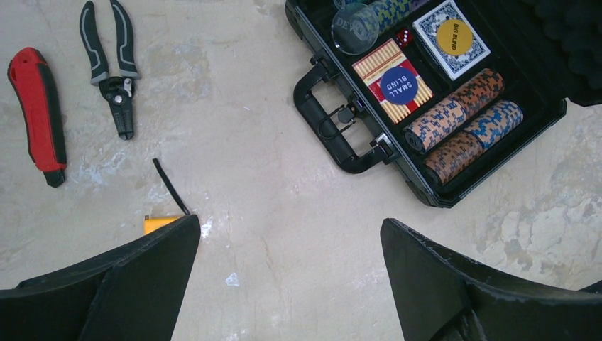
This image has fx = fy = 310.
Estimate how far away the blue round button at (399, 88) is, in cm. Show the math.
Actual size ≈ 4.8 cm
Edges: (399, 67), (399, 104)
Size in pixels = 104 - 67 = 37 px
Distance = focal length * actual size / size in pixels = 310 * 4.8 / 37 = 40.2 cm
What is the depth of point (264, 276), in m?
0.381
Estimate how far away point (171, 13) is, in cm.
39.0
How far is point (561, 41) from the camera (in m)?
0.370
